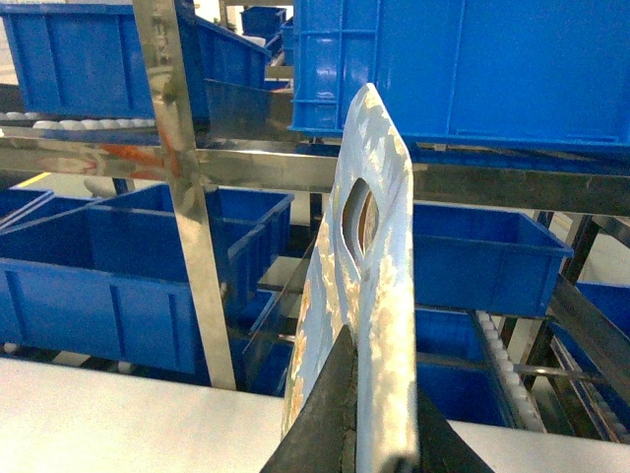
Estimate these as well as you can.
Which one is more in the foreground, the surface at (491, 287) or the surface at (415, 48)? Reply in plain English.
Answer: In this photo, of the surface at (491, 287) and the surface at (415, 48), the one closer to the camera is the surface at (415, 48).
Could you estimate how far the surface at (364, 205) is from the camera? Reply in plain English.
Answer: From the viewpoint of this photo, the surface at (364, 205) is 117 mm away.
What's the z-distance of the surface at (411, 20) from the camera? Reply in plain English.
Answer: The distance from the camera to the surface at (411, 20) comes out to 316 mm.
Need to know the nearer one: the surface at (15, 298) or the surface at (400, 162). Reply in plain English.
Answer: Comparing the surface at (15, 298) and the surface at (400, 162), the smaller distance from the camera belongs to the surface at (400, 162).
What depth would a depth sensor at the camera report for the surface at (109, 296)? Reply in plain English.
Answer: Seen from the camera, the surface at (109, 296) lies at a depth of 608 mm.
